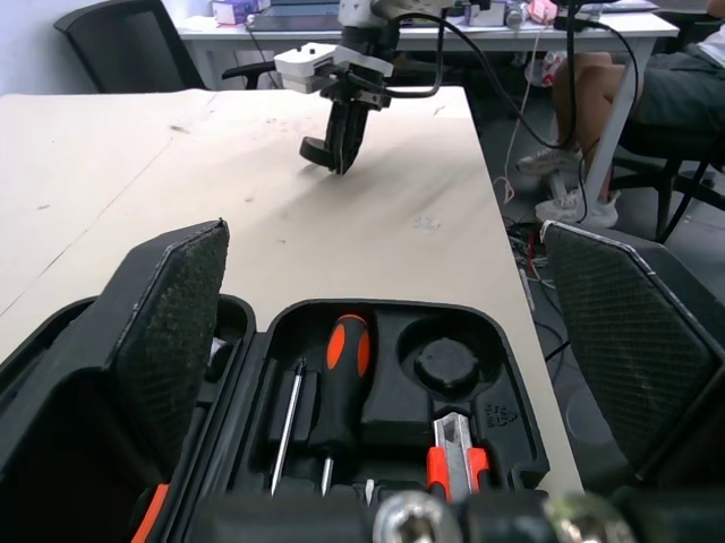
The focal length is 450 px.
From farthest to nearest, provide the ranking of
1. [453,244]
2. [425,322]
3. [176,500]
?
1. [453,244]
2. [425,322]
3. [176,500]

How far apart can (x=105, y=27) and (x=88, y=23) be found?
0.047 m

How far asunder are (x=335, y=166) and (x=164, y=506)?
1.202 ft

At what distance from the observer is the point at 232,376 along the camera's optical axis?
0.839ft

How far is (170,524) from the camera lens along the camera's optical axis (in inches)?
7.55

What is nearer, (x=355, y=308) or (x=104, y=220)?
(x=355, y=308)

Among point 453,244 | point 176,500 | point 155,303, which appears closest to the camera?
point 155,303

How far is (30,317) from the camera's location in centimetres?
34.5

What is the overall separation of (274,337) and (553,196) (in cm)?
139.9

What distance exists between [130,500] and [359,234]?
0.358m

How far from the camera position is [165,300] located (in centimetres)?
6.6

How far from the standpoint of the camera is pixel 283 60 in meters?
0.402

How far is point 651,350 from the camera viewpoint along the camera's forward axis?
0.214 feet

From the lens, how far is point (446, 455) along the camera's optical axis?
21.6 cm

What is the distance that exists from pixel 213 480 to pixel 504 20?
1176 mm

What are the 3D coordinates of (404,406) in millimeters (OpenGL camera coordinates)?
(22, -72, -236)

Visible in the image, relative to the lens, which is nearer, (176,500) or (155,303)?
(155,303)

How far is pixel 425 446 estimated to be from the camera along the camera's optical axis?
0.224 m

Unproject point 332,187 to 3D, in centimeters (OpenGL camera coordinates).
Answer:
(-3.5, 9.3, -49.4)

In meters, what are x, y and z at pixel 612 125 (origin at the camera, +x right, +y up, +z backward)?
(0.683, 0.402, -1.212)

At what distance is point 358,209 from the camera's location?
452 mm

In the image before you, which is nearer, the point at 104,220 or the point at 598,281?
the point at 598,281

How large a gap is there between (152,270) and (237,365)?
0.675ft
